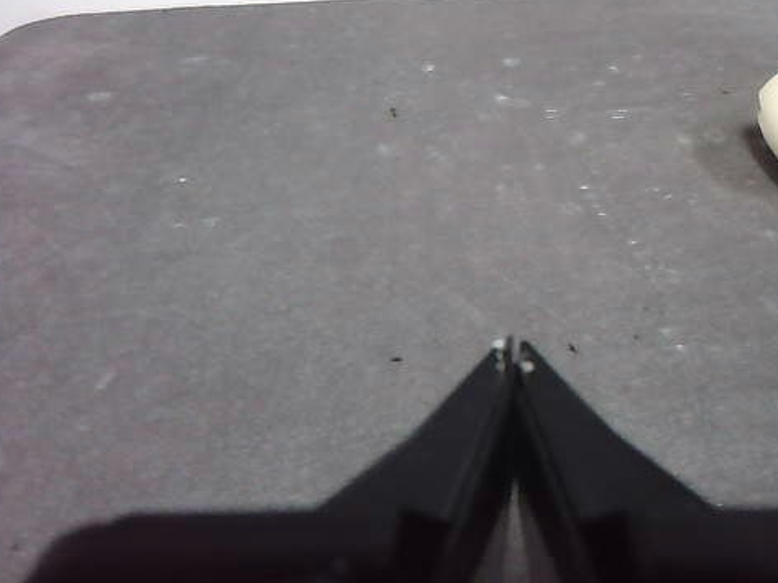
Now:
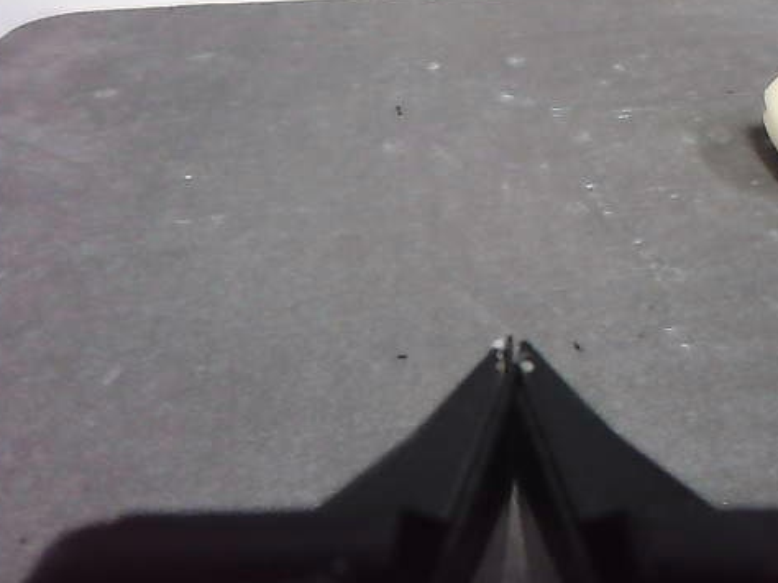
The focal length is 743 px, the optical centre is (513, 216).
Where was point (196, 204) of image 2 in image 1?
[190, 207]
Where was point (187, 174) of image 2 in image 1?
[181, 178]
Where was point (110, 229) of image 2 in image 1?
[104, 232]
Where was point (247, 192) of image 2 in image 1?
[241, 195]
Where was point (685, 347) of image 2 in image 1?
[680, 348]
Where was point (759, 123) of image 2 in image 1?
[753, 124]
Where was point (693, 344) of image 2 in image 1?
[688, 344]
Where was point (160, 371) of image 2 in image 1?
[153, 375]
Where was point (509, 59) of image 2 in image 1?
[505, 61]
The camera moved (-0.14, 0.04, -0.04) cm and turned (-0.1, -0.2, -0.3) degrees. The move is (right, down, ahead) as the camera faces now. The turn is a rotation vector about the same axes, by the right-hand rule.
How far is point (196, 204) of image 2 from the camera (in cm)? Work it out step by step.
In image 1: (190, 207)
Lens distortion: small
Without the rotation = (190, 207) rotated by (0.1, 0.2, 0.3) degrees = (193, 204)
Disparity in x = 193 - 196 = -3 px, too small to triangulate
Estimated depth ≈ 40.9 cm
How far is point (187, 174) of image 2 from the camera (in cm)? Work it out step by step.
In image 1: (181, 178)
Lens distortion: small
Without the rotation = (181, 178) rotated by (0.1, 0.2, 0.3) degrees = (184, 175)
Disparity in x = 184 - 187 = -3 px, too small to triangulate
Estimated depth ≈ 43.7 cm
